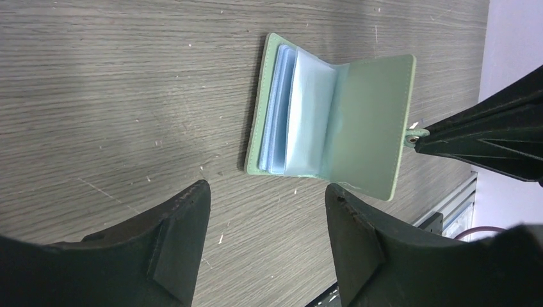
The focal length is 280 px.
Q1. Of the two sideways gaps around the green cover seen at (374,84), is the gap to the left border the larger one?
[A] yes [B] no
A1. A

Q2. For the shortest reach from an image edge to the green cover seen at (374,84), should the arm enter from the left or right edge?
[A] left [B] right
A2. B

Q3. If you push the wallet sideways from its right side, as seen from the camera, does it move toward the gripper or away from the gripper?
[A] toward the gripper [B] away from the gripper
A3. A

